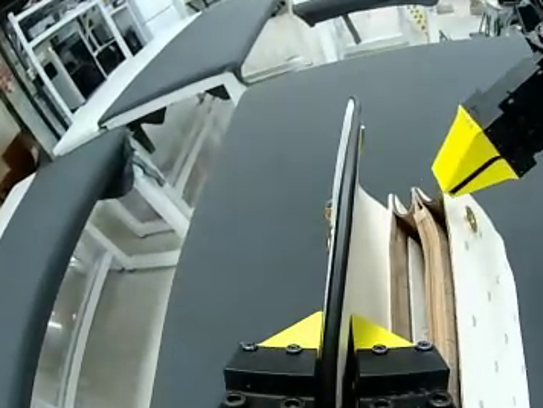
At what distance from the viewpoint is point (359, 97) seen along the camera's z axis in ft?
1.835

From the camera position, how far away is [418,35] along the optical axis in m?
2.075

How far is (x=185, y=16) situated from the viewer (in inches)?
188.80

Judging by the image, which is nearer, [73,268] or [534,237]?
[534,237]

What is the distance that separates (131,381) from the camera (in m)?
1.281

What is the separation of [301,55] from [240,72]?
6.761ft

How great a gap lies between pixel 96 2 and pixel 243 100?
4.159 metres

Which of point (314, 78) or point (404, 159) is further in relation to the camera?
point (314, 78)

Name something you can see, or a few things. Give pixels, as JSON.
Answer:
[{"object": "open pockets", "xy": [426, 281]}]

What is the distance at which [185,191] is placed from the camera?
2.004 meters

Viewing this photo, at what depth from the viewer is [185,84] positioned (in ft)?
3.639

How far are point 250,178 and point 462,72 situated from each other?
0.440 metres

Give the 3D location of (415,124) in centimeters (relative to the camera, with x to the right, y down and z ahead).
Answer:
(21.9, -12.4, 45.3)

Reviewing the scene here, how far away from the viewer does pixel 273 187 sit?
0.488m

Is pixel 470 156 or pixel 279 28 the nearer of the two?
pixel 470 156

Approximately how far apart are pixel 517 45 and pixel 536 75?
640 mm

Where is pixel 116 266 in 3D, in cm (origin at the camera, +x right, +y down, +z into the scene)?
(-98.3, 38.0, 183.4)

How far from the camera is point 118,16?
145.61 inches
